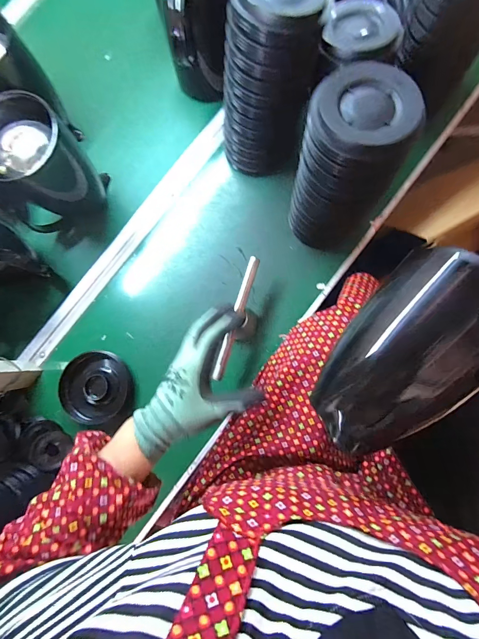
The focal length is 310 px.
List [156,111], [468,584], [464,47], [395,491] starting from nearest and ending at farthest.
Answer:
[468,584] → [395,491] → [464,47] → [156,111]

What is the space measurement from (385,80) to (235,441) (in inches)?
18.63

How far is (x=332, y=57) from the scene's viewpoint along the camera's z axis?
44.9 cm

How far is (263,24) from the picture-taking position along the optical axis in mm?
385

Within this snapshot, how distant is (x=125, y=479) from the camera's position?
0.32m

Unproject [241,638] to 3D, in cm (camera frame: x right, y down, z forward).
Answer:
(0.1, 18.1, 17.8)

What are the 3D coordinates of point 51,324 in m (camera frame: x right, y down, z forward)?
(-0.346, 0.009, 0.578)

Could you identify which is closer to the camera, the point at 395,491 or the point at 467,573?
the point at 467,573

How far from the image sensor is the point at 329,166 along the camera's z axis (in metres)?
0.39

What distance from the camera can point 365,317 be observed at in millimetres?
319

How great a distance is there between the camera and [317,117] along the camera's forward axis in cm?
35.3

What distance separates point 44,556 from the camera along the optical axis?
0.932ft

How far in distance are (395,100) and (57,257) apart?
1.941ft

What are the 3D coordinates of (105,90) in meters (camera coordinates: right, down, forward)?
(-0.282, -0.483, 0.664)

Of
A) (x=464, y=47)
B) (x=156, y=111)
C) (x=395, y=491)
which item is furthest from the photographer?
(x=156, y=111)

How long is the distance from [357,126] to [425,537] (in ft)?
1.29

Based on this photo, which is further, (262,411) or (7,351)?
(7,351)

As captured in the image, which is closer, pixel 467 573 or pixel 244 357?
pixel 467 573

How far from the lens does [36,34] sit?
2.062 feet

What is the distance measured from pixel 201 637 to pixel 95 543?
0.19m

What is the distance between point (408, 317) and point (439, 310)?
26 mm

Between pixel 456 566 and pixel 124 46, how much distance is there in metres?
0.96

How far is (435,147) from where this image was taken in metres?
0.58
